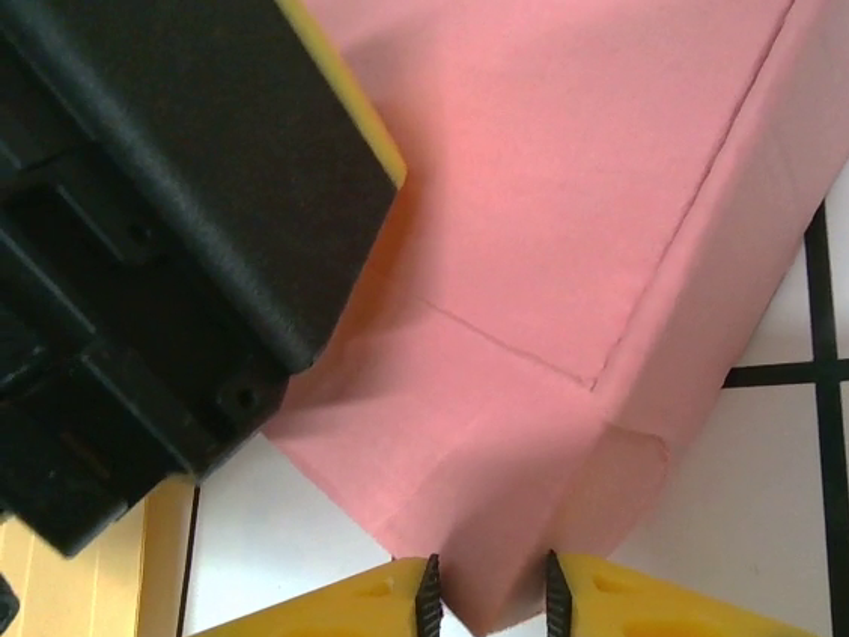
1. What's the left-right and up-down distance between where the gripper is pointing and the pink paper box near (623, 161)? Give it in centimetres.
right: 1.9 / up: 6.1
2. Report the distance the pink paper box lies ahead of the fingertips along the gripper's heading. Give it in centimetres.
2.3
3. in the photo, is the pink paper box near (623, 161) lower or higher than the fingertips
higher
